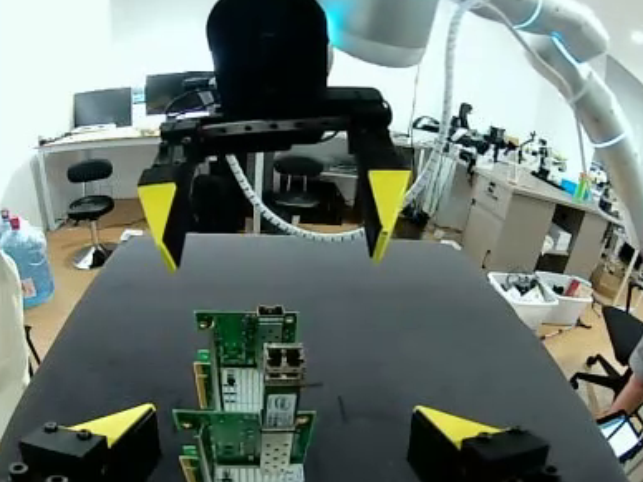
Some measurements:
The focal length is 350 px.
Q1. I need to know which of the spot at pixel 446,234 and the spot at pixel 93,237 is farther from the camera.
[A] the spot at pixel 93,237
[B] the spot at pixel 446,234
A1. B

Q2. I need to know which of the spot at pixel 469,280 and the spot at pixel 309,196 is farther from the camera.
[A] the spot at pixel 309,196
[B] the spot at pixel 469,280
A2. A

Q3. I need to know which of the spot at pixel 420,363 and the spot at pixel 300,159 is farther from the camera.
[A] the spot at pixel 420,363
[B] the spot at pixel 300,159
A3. B

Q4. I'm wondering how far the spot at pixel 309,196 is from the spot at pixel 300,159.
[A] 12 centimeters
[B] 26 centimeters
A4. B

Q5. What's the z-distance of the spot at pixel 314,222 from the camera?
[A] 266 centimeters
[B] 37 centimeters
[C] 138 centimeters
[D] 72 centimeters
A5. A

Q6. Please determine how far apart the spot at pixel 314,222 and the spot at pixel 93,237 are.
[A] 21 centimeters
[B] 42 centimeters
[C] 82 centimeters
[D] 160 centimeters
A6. D

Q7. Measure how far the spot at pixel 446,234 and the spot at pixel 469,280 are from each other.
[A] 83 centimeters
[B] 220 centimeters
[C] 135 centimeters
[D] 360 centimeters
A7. B

